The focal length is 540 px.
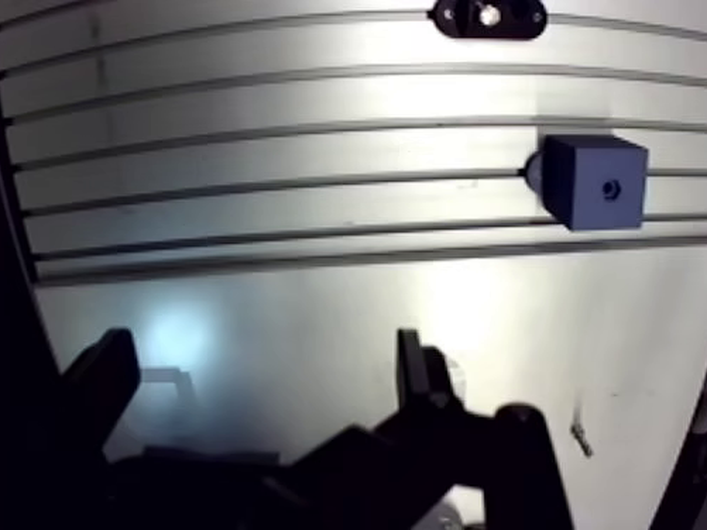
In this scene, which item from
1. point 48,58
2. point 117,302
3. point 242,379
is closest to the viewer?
point 48,58

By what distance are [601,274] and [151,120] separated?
474mm

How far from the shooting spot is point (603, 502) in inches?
26.03

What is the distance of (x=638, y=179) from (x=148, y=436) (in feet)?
1.936

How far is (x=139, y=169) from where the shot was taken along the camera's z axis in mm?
483

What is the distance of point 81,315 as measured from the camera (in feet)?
1.713

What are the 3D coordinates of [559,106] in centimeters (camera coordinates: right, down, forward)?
(19.4, -15.1, 46.9)

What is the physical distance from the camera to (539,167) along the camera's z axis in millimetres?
481

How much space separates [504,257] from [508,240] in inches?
0.75

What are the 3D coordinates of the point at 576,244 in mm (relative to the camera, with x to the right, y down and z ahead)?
(228, -22, 521)

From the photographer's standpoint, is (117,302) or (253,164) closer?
(253,164)

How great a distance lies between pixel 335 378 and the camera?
1.845ft

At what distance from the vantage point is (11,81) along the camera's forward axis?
439mm

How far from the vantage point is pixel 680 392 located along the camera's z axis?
0.593 meters

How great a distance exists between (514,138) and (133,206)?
0.370 meters

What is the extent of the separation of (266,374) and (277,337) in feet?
0.154

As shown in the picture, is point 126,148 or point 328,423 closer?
point 126,148

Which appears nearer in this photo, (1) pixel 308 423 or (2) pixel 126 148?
(2) pixel 126 148

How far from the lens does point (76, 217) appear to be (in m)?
0.497

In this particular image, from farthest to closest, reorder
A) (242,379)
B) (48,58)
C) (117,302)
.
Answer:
1. (242,379)
2. (117,302)
3. (48,58)

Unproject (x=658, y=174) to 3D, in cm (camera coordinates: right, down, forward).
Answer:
(32.2, -9.8, 50.2)

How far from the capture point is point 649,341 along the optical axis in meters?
0.561

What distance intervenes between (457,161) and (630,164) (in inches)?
6.26
